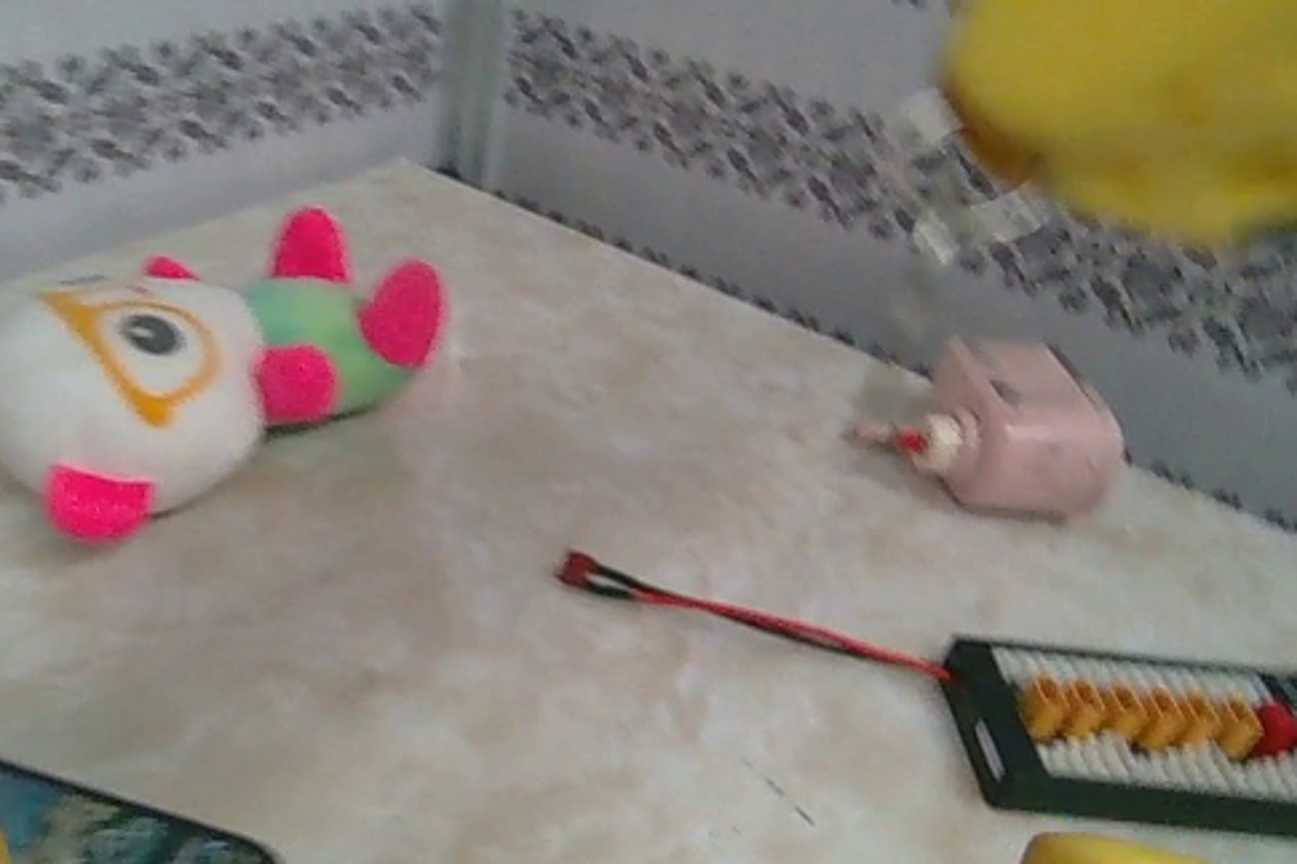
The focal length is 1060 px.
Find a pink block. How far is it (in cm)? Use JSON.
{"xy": [1017, 423], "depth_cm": 45.8}
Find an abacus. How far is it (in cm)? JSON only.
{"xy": [1164, 731], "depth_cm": 36.0}
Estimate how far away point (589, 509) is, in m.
0.464
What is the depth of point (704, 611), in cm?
40.8
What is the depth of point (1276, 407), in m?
0.551
